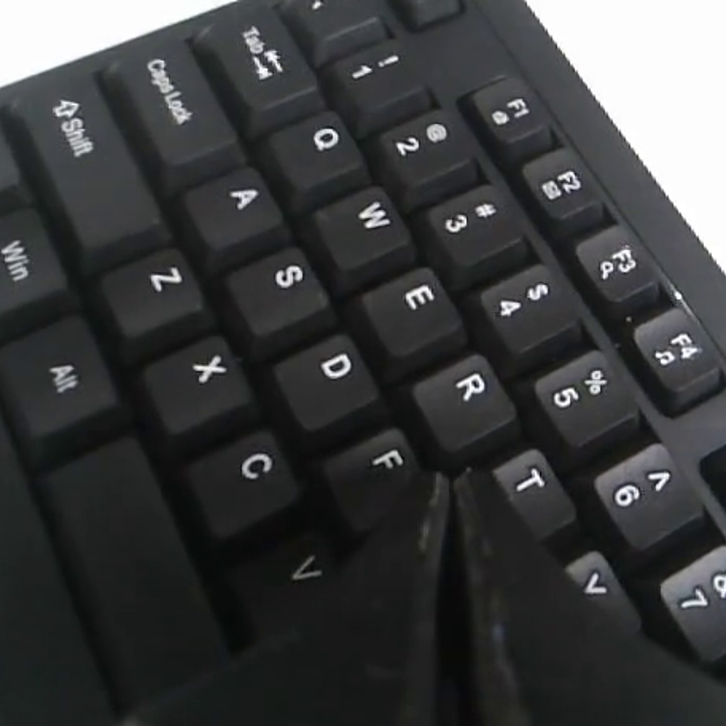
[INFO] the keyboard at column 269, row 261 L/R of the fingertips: Left.
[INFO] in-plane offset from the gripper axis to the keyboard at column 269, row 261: 3.2 cm left; 3.9 cm up.
